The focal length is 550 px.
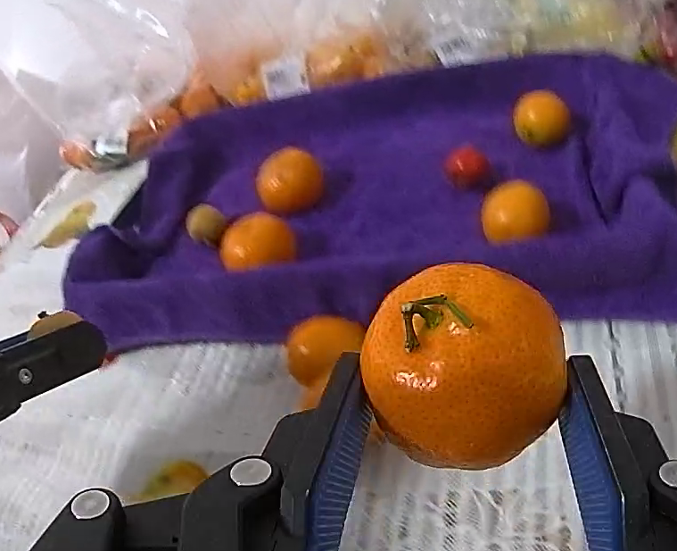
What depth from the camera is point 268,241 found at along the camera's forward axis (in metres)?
0.286

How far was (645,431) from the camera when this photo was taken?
0.079 m

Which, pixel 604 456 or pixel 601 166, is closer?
pixel 604 456

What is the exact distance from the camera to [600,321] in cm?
21.2

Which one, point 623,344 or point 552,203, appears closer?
point 623,344

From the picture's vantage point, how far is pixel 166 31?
0.392 m

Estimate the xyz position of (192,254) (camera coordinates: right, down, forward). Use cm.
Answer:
(-9.7, -1.3, 35.4)

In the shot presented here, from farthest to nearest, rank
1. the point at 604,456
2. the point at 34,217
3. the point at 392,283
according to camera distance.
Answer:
the point at 34,217, the point at 392,283, the point at 604,456

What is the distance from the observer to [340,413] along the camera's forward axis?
3.91 inches

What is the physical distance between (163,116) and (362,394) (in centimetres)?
47.7

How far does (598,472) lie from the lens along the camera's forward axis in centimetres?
7.8

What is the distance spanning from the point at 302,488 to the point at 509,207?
0.627 feet

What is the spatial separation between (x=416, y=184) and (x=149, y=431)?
207mm

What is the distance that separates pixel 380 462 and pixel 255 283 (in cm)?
10.0

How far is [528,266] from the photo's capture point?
0.208 meters

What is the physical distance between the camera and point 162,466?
239 mm

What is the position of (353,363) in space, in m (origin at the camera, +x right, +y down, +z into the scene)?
(0.003, 0.018, 0.115)

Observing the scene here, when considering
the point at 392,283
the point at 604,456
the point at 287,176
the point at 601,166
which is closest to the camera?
the point at 604,456

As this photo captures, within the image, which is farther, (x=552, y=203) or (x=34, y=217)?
(x=34, y=217)

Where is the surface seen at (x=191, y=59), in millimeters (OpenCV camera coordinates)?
(-126, -168, 411)

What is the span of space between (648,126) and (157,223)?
1.092ft

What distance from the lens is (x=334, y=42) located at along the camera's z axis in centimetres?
44.9

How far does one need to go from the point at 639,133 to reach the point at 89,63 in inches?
18.50
